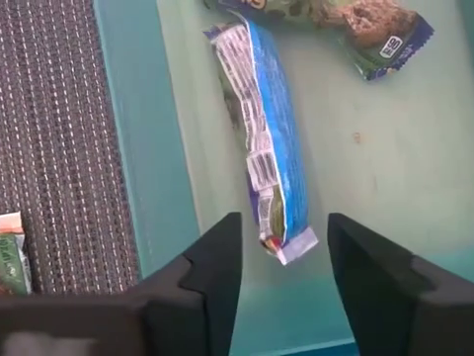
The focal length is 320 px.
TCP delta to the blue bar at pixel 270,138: left: 0.00 m, up: 0.02 m, forward: 0.05 m
